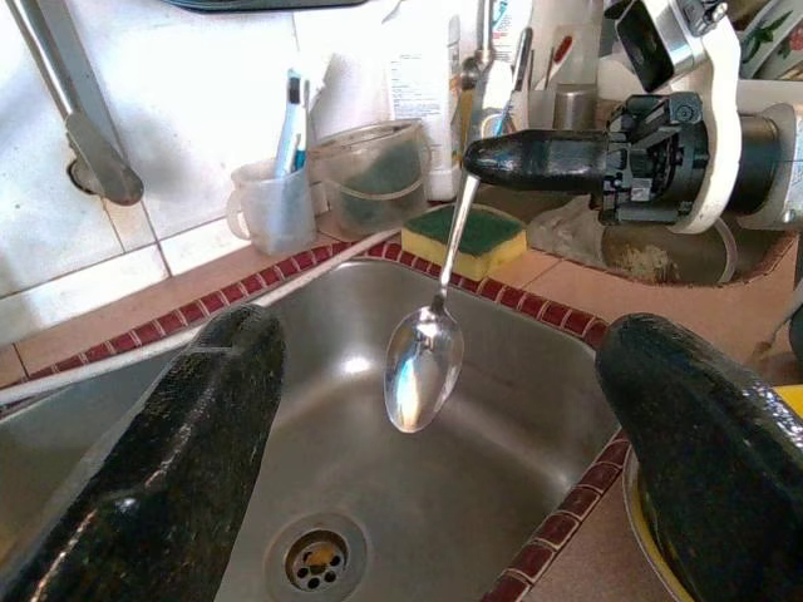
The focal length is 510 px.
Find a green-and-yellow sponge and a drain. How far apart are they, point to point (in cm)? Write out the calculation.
Green-and-yellow sponge: at (494, 238), depth ≈ 44.5 cm
Drain: at (316, 557), depth ≈ 40.7 cm
Gap in the image plane ≈ 30.4 cm
Depth gap = 44.5 - 40.7 = 3.8 cm
Straight-line distance = sqrt(gap in the image plane^2 + depth gap^2) = sqrt(30.4^2 + 3.8^2) = 30.6 cm
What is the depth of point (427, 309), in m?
0.267
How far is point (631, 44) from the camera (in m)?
0.246
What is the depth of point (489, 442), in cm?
46.3
